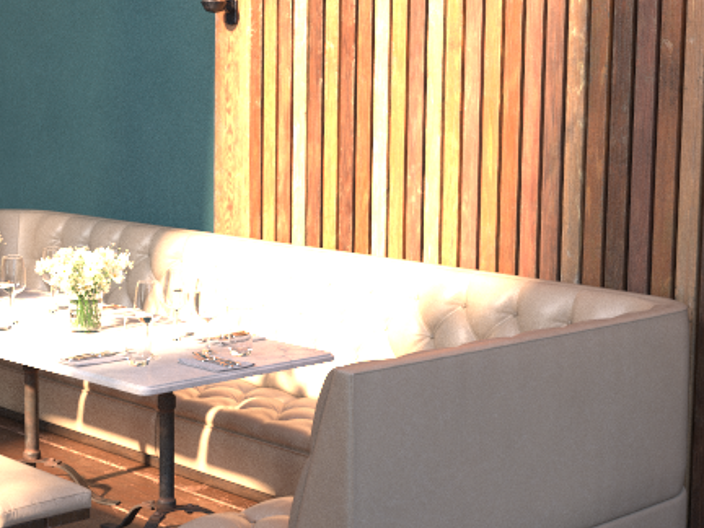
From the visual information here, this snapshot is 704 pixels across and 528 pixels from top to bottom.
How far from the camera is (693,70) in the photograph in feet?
15.6

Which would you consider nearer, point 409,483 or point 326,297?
point 409,483

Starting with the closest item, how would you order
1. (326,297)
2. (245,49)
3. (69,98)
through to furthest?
(326,297) < (245,49) < (69,98)

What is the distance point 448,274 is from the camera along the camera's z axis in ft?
17.6

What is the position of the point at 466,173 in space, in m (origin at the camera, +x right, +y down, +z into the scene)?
(0.44, -0.35, 5.49)

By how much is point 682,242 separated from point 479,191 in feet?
2.99

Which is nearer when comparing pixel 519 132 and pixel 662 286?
pixel 662 286

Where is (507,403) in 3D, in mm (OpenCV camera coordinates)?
(426, 381, 3957)

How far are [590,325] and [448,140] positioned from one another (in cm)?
150

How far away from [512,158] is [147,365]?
1655 millimetres

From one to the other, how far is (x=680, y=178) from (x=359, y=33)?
1.61m

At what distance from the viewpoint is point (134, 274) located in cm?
664

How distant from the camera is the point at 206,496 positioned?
5415 millimetres

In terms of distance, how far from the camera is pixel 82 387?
20.0ft

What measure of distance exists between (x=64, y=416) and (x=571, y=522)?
8.87 feet

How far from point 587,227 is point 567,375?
1.09 meters

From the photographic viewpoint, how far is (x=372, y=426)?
3590 millimetres

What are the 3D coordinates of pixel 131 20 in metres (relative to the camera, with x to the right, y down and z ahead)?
(-1.08, -1.19, 7.03)

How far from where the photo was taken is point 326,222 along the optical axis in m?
6.07

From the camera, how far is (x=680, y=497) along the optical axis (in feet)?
15.3

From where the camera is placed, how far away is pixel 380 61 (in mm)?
5770

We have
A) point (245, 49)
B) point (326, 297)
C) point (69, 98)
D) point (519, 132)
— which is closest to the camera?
point (519, 132)

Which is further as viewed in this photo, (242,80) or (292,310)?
(242,80)
